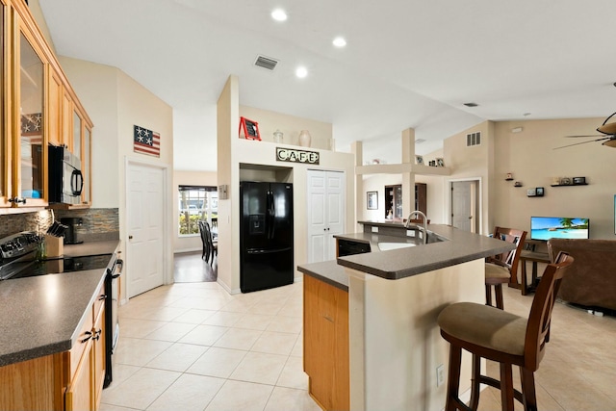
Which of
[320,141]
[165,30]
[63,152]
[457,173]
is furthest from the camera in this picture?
[457,173]

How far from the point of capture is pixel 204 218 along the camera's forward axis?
8.56 meters

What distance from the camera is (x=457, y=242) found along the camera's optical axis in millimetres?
1820

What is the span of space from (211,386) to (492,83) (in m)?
4.44

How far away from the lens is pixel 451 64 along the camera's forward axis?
3.09 metres

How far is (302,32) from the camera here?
2727mm

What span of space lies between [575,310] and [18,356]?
472 centimetres

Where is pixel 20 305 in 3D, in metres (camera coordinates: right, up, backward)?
(-1.20, -0.42, -1.16)

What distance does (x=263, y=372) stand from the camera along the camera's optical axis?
2.12 meters

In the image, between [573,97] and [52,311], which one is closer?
[52,311]

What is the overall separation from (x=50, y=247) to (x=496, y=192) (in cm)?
748

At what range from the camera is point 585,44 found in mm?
2424

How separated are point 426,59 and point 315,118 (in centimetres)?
267

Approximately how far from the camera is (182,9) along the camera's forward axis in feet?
8.54

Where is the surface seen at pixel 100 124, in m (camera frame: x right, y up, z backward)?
(-2.54, 0.99, -3.39)

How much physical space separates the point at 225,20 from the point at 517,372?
398 cm

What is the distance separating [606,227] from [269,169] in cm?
594

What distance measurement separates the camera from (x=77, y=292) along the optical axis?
1337mm

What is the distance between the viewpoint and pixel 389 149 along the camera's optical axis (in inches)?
338

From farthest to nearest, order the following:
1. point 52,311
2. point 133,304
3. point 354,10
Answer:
point 133,304 > point 354,10 > point 52,311

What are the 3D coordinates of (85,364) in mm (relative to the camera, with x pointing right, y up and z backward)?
(-973, -693, -1209)

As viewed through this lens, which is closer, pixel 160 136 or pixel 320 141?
pixel 160 136

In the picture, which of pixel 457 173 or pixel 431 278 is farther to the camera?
pixel 457 173
